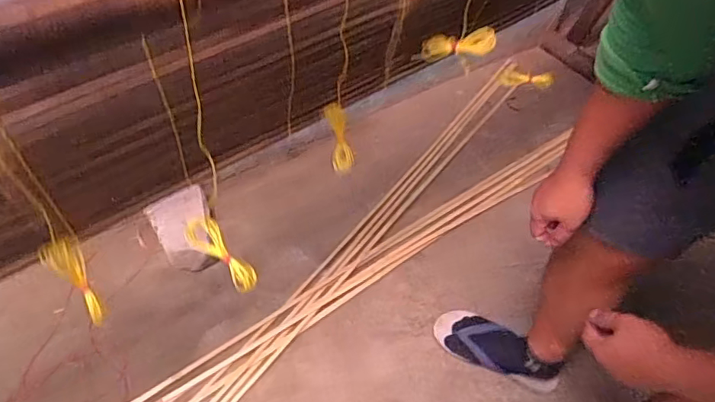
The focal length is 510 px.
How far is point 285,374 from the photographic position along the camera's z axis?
1059 millimetres

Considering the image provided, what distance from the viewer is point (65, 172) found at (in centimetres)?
50.9

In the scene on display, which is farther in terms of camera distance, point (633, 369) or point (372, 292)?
point (372, 292)

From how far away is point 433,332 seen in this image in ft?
3.751

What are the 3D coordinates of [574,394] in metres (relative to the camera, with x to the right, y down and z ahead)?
(0.448, 0.401, 1.061)

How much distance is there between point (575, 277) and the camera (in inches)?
32.92

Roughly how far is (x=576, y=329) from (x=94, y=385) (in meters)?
0.919

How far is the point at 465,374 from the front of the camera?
109.4cm

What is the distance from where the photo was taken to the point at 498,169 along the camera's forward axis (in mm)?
1423

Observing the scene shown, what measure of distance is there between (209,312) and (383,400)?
417 mm

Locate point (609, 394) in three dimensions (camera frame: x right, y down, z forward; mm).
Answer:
(517, 396, 1053)

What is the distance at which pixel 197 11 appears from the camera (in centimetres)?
37.0

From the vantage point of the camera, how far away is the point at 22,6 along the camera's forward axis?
0.982 ft

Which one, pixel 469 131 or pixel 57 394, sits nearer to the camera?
pixel 57 394

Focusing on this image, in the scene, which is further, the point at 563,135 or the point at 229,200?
the point at 563,135

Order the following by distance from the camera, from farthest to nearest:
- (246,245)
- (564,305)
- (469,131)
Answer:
1. (469,131)
2. (246,245)
3. (564,305)

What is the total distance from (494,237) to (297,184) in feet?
1.709

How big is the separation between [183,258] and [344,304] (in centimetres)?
37.9

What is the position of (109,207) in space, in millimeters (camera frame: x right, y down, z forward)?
(-288, 8, 596)

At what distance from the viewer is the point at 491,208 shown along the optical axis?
1340 mm

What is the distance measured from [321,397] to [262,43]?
2.456ft

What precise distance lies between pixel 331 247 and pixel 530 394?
549 mm

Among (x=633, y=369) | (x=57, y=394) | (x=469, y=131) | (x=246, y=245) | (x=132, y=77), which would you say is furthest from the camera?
(x=469, y=131)
